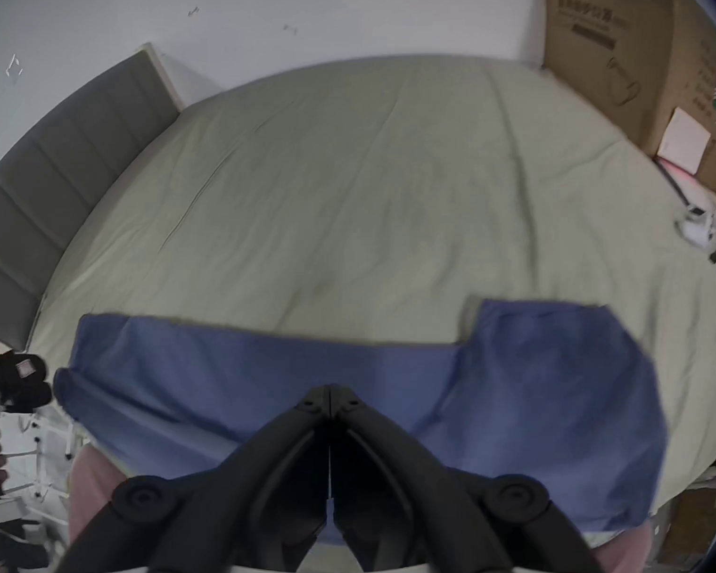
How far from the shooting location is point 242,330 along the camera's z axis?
0.24m

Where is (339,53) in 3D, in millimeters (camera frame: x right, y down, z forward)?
(-40, -830, 713)

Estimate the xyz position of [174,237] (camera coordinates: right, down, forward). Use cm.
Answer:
(-27.2, -7.2, 33.2)

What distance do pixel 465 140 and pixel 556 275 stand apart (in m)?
0.25

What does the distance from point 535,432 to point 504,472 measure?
0.04 metres

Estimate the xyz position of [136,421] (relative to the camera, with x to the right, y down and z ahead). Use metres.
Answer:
(-0.223, 0.145, 0.188)

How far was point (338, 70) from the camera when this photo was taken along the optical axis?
0.64 metres

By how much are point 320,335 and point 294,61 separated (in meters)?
1.03

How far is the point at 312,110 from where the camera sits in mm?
479

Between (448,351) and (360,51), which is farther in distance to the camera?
(360,51)

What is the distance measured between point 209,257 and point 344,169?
0.21 metres

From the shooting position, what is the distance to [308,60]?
0.74 m

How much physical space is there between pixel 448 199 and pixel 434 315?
0.482 feet

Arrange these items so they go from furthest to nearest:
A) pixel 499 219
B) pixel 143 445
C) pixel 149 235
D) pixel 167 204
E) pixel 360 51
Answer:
pixel 360 51 > pixel 167 204 > pixel 149 235 > pixel 499 219 > pixel 143 445

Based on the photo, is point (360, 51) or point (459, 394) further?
point (360, 51)

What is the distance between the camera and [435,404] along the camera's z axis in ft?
0.60

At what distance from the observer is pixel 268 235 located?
0.986 feet

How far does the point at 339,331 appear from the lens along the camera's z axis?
230mm

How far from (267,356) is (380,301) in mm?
112

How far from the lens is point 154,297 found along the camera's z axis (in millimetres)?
279

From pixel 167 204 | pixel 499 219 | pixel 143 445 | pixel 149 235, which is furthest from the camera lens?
pixel 167 204

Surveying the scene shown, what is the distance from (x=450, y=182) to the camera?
1.003ft

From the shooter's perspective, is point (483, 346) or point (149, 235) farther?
point (149, 235)
